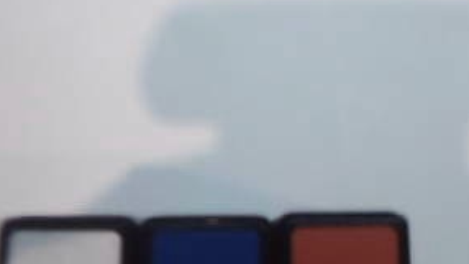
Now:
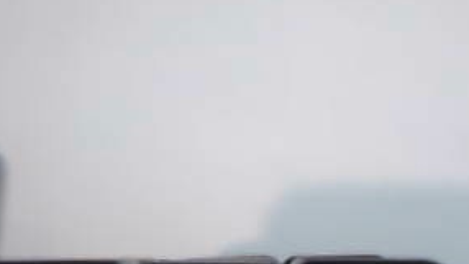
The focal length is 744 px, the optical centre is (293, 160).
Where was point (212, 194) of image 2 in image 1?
[115, 26]
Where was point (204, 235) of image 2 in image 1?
[104, 88]
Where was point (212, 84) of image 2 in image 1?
out of view
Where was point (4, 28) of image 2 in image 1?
out of view
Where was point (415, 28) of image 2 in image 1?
out of view
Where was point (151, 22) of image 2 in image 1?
out of view
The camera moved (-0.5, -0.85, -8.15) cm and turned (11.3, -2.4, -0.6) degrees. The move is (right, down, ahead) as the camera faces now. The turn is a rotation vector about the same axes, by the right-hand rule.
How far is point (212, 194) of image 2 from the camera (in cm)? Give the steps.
Match in image 1: (115, 26)
Lens distortion: small
Corrected for the turn = (115, 26) rotated by (-11.3, 2.4, 0.6) degrees = (151, 173)
Shift in x = 151 − 212 = -61 px
Pixels from centre = 151 − 293 = -142 px
Depth = (focal length × move right − pixels from centre × move ahead) ÷ shift = (744 × (-0.5) − (-142) × (-8.15)) ÷ (-61) = (-372 − 1157.3) ÷ (-61) = -1529.3 ÷ (-61) = 25.1 cm
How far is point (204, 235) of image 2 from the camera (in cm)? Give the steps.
Match in image 1: (104, 88)
Lens distortion: small
Corrected for the turn = (104, 88) rotated by (-11.3, 2.4, 0.6) degrees = (137, 233)
Shift in x = 137 − 204 = -67 px
Pixels from centre = 137 − 293 = -156 px
Depth = (focal length × move right − pixels from centre × move ahead) ÷ shift = (744 × (-0.5) − (-156) × (-8.15)) ÷ (-67) = (-372 − 1271.4) ÷ (-67) = -1643.4 ÷ (-67) = 24.5 cm
